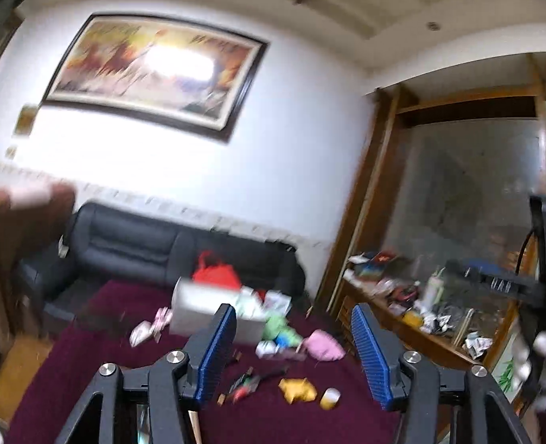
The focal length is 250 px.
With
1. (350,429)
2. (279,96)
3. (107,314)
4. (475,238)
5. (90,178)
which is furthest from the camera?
(279,96)

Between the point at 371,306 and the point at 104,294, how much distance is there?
133.4cm

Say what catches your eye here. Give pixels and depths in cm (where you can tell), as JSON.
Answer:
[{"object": "wooden cabinet ledge", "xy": [423, 340], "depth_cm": 88.7}, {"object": "dark red cloth", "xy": [290, 435], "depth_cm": 35.6}, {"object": "pink pouch", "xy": [325, 344], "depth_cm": 72.3}, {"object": "small yellow-white jar", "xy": [329, 397], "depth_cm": 46.7}, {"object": "white box", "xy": [210, 312]}, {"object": "black sofa", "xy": [139, 248], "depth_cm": 144.1}]

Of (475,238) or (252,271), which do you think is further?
(252,271)

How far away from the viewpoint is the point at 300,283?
1826 millimetres

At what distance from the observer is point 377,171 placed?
1.66 m

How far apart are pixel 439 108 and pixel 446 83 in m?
0.28

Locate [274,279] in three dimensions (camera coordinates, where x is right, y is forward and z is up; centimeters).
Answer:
(1.0, 177.7, -42.5)

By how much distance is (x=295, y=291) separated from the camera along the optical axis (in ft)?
5.84

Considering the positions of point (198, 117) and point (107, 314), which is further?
point (198, 117)

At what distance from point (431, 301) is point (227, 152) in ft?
5.56

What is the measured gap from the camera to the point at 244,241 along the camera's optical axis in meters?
1.80

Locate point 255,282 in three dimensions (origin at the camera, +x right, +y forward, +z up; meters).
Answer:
(-0.132, 1.715, -0.434)

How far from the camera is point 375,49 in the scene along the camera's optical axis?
1.60 metres

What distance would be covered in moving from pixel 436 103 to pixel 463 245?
3.205ft

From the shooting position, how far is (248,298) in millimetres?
832

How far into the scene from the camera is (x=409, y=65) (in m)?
1.45

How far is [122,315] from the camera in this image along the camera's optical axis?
1.881 feet
